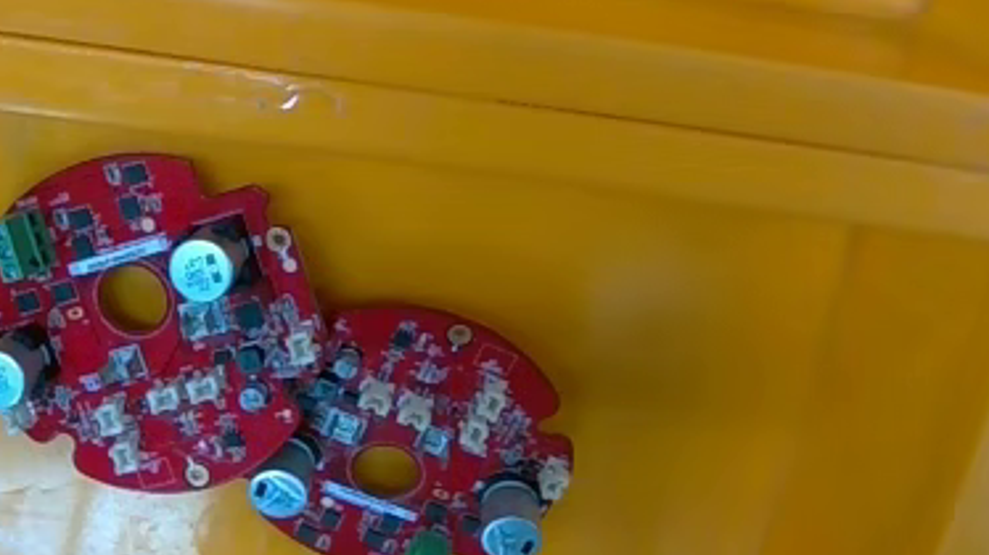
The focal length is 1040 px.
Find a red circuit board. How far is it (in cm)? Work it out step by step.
Pixel: (178, 403)
Opposite edges: (85, 161), (210, 484)
Size in pixels = √((210 − 85)² + (484 − 161)²) = 346 px
Real size ≈ 9.1 cm
Distance from the camera = focal length × real size / size in pixels = 1040 × 9.1 / 346 = 27.4 cm
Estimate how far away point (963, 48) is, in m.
0.253
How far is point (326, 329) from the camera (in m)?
0.274
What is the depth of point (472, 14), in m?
0.192
